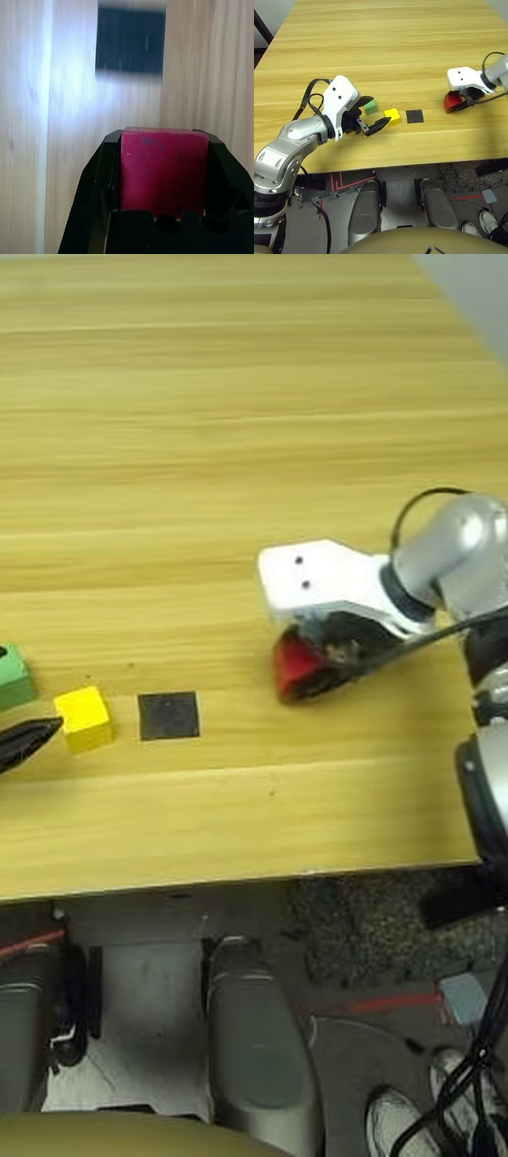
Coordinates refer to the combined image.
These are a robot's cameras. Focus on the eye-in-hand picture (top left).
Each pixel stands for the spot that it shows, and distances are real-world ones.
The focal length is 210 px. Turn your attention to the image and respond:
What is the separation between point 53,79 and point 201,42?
12.0 cm

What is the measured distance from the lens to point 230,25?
163 mm

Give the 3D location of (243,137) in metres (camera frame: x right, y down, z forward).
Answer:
(0.095, 0.009, 0.164)

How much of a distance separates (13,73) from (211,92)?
0.507 ft

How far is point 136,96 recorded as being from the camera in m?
0.16

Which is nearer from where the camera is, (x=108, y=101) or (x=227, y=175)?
(x=227, y=175)

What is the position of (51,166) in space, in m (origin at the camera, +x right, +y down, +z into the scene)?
(-0.058, 0.030, 0.163)

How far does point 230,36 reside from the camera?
0.536ft

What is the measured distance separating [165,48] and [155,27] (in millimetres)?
18

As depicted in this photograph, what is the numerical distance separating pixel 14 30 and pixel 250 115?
0.20 metres

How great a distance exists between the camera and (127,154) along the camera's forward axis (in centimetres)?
10.1

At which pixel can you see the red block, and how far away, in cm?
[164, 169], 10.0 cm

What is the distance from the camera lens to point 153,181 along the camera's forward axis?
101 mm

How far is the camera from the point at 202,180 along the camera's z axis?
10.0cm

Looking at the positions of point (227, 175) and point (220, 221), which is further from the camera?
point (227, 175)

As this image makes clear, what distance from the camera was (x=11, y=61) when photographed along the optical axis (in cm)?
16.3

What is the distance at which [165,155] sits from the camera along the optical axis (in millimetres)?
100

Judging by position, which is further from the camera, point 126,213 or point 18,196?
point 18,196
